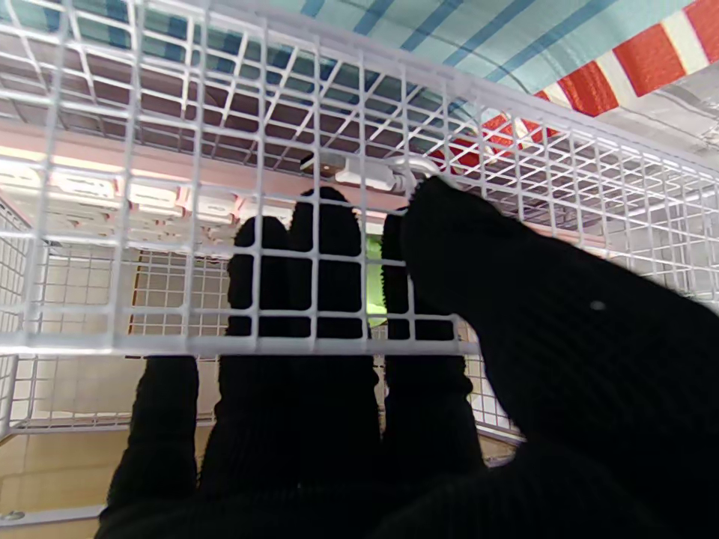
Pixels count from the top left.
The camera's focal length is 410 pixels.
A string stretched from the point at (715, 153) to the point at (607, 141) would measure 7.2 cm.
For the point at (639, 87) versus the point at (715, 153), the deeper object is the point at (715, 153).
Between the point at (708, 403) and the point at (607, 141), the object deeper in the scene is the point at (607, 141).
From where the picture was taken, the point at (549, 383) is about 5.5 cm away.
